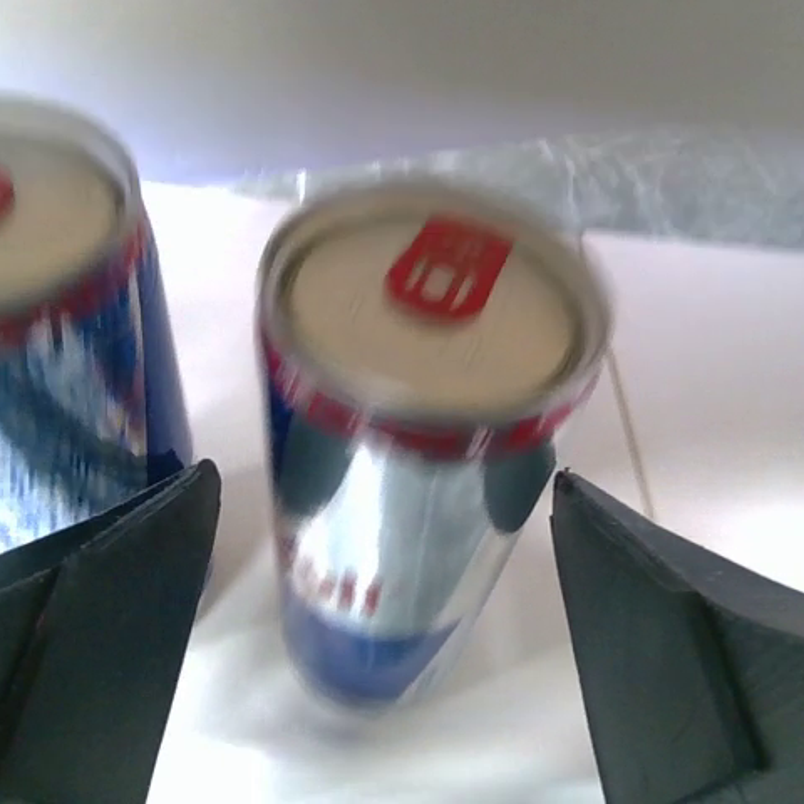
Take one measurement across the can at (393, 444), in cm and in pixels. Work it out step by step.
True size ≈ 4.6 cm
Edge pixels: (271, 455), (556, 430)
Apparent size = √((556 − 271)² + (455 − 430)²) = 286 px
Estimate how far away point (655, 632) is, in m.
0.088
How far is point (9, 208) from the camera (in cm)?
9.4
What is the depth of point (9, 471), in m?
0.108
